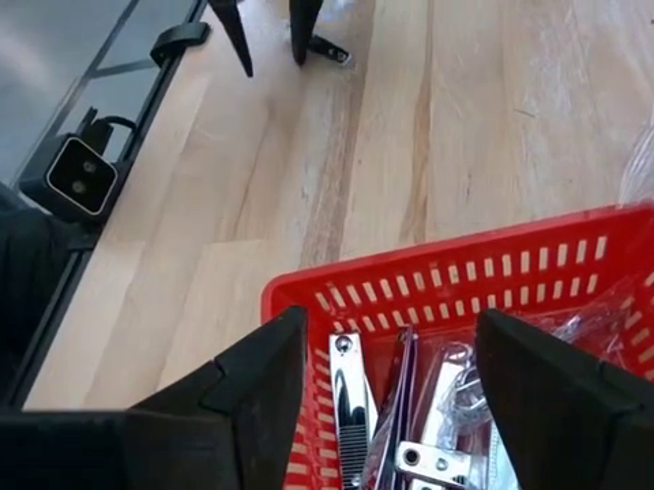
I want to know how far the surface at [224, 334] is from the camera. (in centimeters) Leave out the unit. 25
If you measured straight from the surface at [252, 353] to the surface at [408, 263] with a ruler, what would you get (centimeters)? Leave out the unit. 10
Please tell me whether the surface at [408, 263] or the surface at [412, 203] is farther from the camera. surface at [412, 203]
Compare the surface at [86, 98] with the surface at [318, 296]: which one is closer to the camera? surface at [318, 296]
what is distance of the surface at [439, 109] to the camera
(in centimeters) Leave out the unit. 28
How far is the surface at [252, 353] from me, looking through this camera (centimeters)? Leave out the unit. 8
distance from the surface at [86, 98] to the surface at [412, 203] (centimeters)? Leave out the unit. 225
